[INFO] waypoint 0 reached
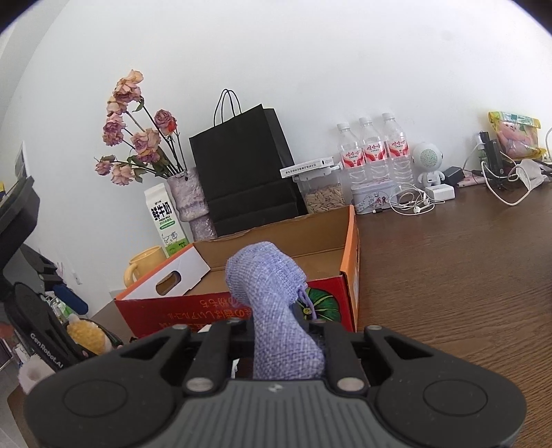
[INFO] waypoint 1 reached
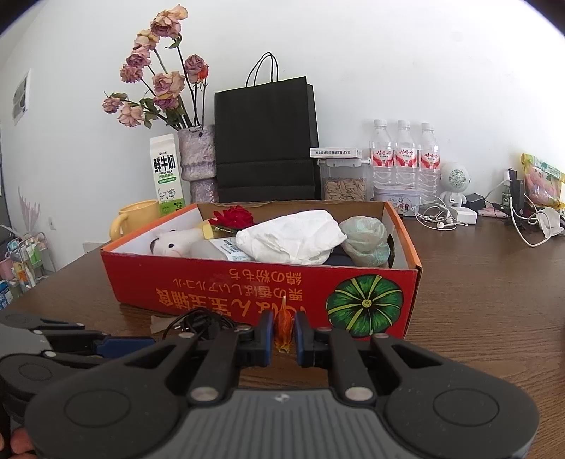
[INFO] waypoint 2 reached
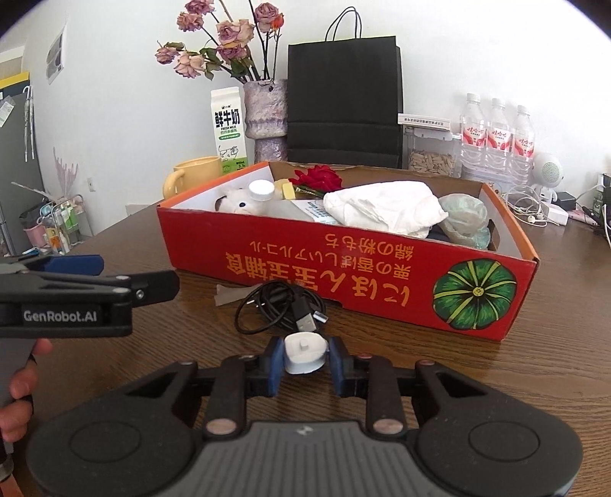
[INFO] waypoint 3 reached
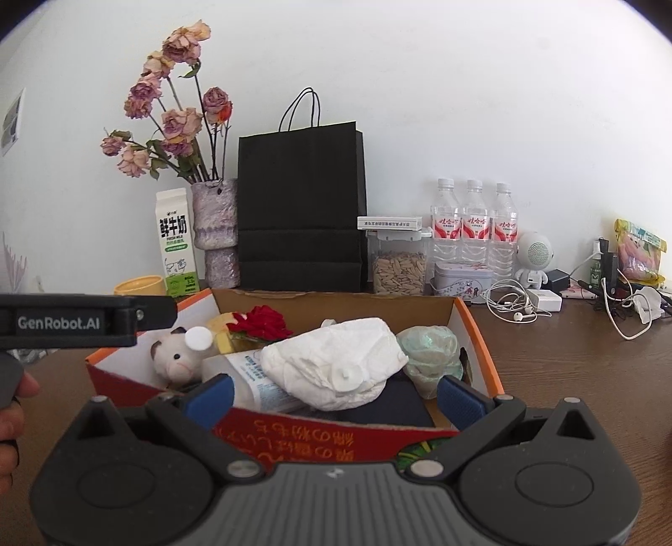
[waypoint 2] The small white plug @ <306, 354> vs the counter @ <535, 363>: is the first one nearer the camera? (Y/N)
Y
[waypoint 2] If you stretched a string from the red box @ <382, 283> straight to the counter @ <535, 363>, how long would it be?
~0.138 m
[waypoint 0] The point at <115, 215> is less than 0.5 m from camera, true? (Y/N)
N
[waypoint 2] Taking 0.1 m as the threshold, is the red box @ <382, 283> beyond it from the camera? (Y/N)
Y
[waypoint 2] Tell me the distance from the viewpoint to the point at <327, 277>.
I'd say 0.208 m.
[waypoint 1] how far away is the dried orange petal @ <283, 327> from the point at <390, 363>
Approximately 0.066 m.
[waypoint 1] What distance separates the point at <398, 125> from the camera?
0.563 m.
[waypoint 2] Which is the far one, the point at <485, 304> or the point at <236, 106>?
I'd go with the point at <236, 106>.
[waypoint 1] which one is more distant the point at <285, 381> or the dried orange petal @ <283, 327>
It would be the point at <285, 381>.
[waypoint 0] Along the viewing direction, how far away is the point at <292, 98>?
0.632 m from the camera.
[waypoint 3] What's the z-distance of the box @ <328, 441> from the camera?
About 0.164 m from the camera.
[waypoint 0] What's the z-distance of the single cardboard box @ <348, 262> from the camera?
Somewhere near 0.215 m.
